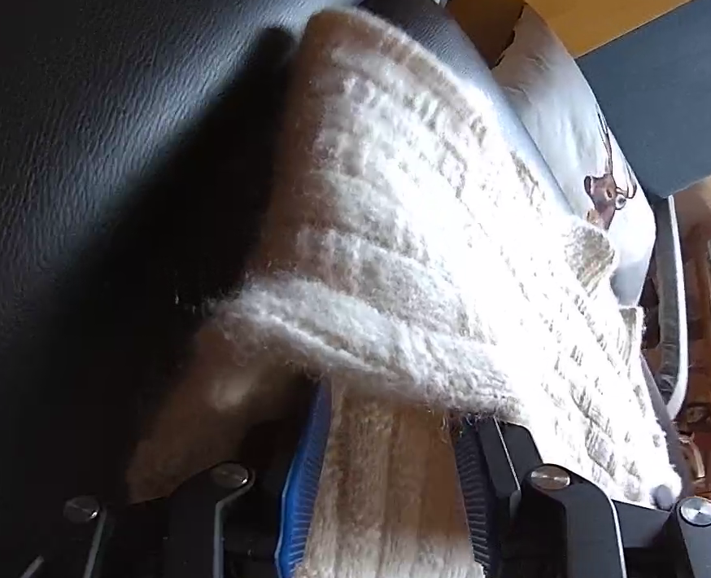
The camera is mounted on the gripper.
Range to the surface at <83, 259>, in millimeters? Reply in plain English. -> It's about 105 millimetres away.
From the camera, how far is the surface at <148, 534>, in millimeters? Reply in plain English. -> Its depth is about 76 millimetres.
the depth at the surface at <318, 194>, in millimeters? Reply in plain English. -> I'd say 123 millimetres.
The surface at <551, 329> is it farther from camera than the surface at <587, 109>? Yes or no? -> No.
